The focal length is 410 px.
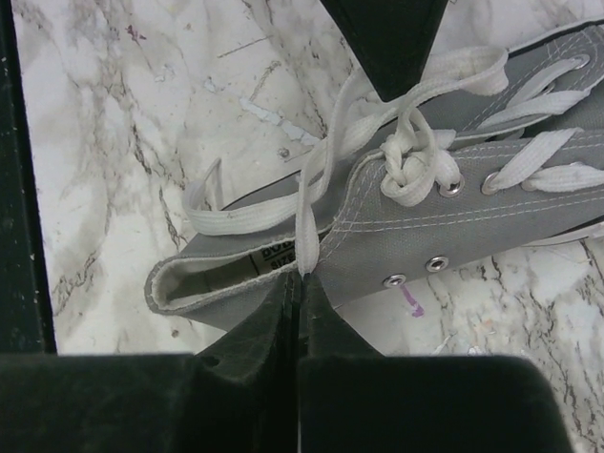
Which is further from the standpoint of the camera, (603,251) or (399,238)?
(603,251)

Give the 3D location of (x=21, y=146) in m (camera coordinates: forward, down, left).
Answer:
(0.249, -0.047, 0.166)

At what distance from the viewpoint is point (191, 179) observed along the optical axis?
22.6 cm

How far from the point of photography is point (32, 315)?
23.4 cm

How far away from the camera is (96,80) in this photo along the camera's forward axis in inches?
9.61

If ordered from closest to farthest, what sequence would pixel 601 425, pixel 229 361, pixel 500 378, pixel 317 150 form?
pixel 500 378, pixel 229 361, pixel 317 150, pixel 601 425

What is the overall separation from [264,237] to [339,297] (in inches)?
1.43

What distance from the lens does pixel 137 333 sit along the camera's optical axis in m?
0.222

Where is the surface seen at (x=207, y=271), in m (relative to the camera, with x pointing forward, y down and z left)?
(0.153, 0.016, 0.034)

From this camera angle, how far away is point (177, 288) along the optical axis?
146 mm

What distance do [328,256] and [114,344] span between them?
0.474ft

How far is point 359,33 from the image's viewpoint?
0.394 feet

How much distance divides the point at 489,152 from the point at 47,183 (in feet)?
0.771

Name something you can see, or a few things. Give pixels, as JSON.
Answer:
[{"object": "white lace", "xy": [302, 222]}]

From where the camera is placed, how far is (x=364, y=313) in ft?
0.660

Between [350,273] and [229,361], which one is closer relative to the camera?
[229,361]

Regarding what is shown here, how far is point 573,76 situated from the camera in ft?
0.496
